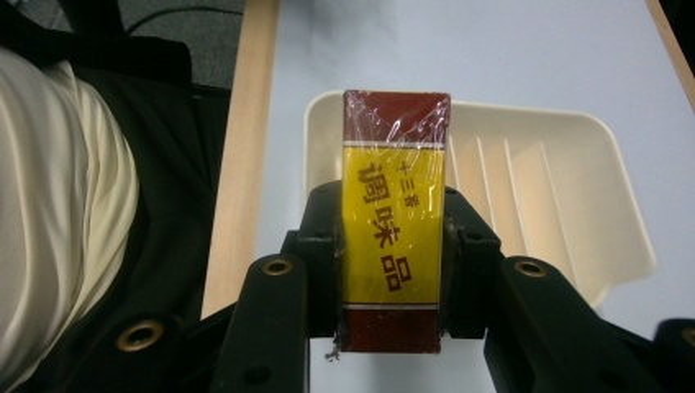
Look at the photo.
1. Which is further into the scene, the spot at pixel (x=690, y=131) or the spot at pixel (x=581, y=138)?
Of the spot at pixel (x=690, y=131) and the spot at pixel (x=581, y=138), the camera is farther from the spot at pixel (x=690, y=131).
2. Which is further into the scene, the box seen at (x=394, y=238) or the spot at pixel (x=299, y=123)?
Of the box seen at (x=394, y=238) and the spot at pixel (x=299, y=123), the camera is farther from the spot at pixel (x=299, y=123).
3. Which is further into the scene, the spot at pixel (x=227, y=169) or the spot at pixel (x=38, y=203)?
Of the spot at pixel (x=227, y=169) and the spot at pixel (x=38, y=203), the camera is farther from the spot at pixel (x=227, y=169).
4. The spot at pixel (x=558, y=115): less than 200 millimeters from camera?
Nope
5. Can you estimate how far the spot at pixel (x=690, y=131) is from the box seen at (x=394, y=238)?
The box seen at (x=394, y=238) and the spot at pixel (x=690, y=131) sit about 512 millimeters from each other.
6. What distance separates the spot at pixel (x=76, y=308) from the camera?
From the lens, the spot at pixel (x=76, y=308) is about 271 millimeters away.
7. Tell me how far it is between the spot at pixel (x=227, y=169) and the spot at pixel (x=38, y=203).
The estimated distance from the spot at pixel (x=38, y=203) to the spot at pixel (x=227, y=169) is 136 millimeters.
